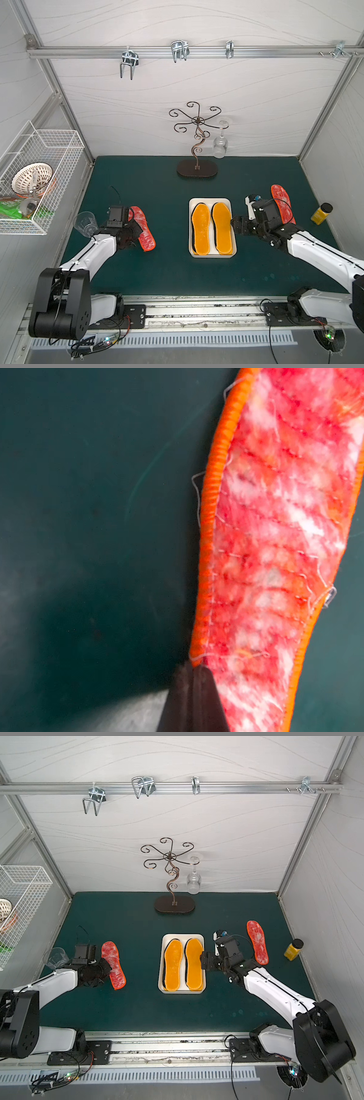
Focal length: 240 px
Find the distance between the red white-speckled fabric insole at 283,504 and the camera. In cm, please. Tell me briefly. 9.0 centimetres from the camera.
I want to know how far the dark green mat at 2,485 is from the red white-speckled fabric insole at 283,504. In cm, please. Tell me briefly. Looks like 8.9 centimetres.
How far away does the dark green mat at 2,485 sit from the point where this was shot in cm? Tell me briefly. Maybe 6.6 centimetres.
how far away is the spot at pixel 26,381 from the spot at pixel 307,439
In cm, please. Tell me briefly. Approximately 9.3 centimetres.
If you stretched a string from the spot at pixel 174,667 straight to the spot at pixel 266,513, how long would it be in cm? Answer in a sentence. That's roughly 6.5 centimetres.
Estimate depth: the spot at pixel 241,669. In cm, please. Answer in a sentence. That's 9.4 centimetres.
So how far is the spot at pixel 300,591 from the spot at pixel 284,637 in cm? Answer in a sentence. I get 1.9 centimetres.
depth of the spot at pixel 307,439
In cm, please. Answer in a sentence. That's 9.1 centimetres.
